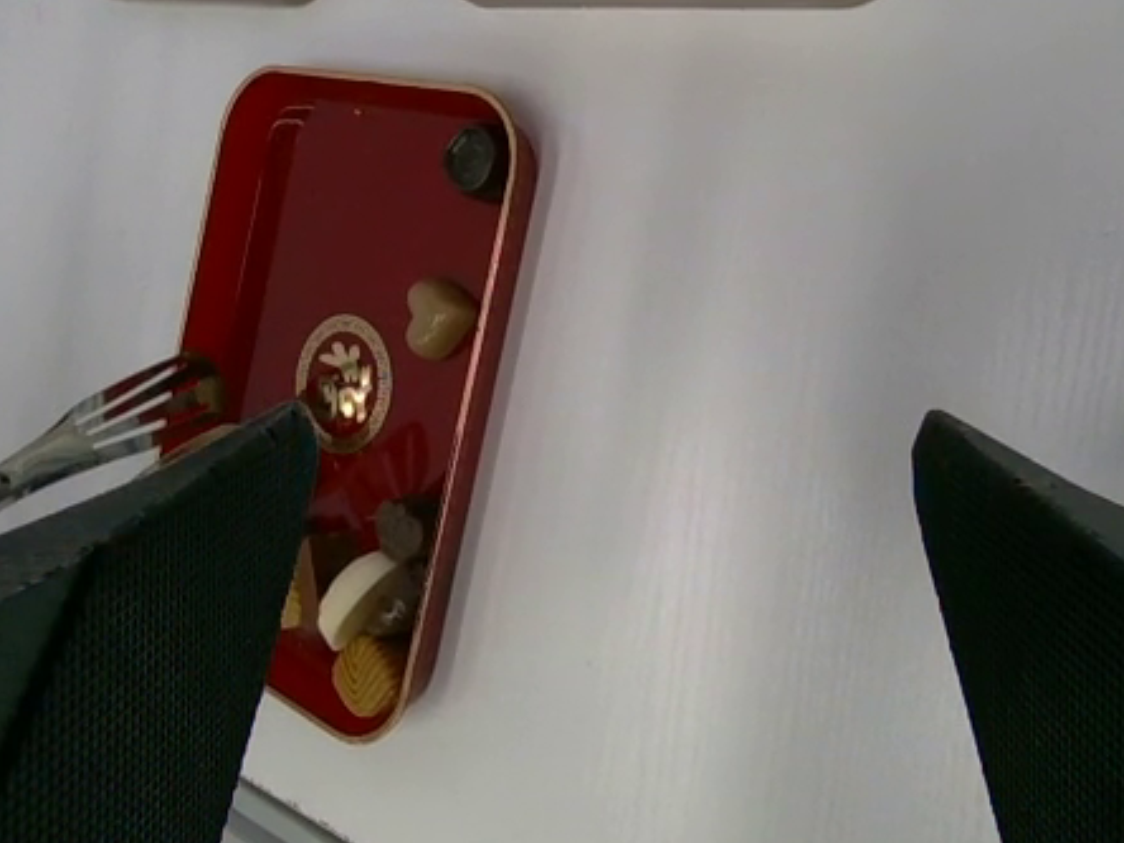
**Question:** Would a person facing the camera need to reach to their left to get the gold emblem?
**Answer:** no

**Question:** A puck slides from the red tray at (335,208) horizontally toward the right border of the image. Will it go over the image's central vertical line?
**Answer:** yes

